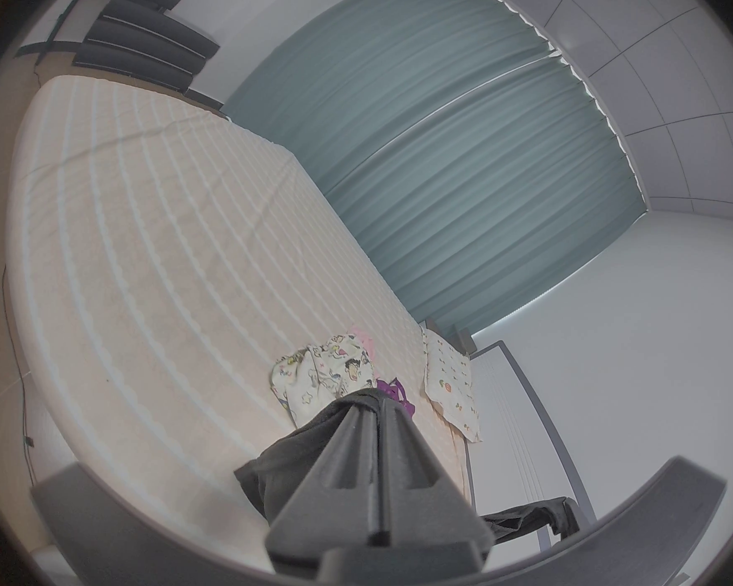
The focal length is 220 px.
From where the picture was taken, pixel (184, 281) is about 328 millimeters away.
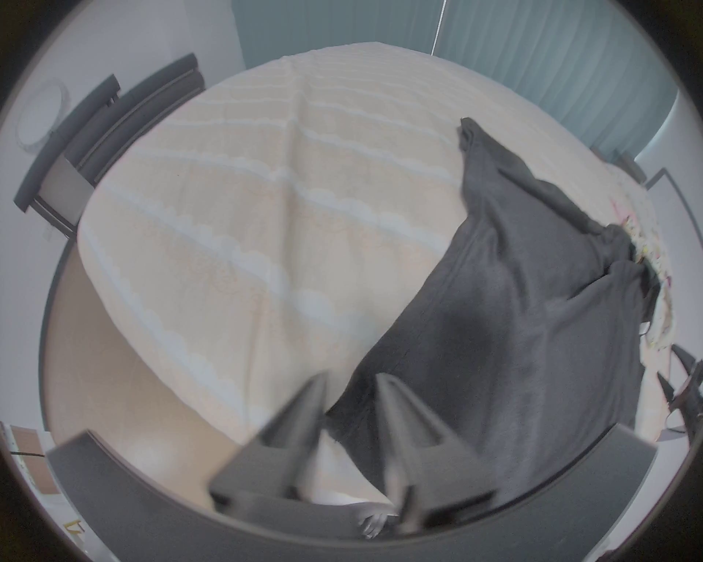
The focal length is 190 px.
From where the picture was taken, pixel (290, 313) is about 106 millimeters away.
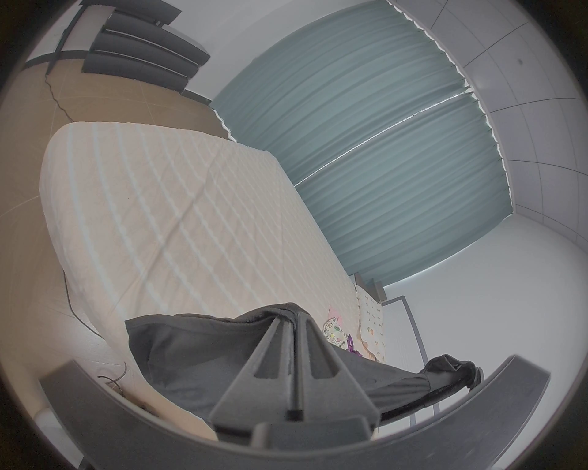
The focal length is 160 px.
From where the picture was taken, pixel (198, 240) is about 392 millimeters away.
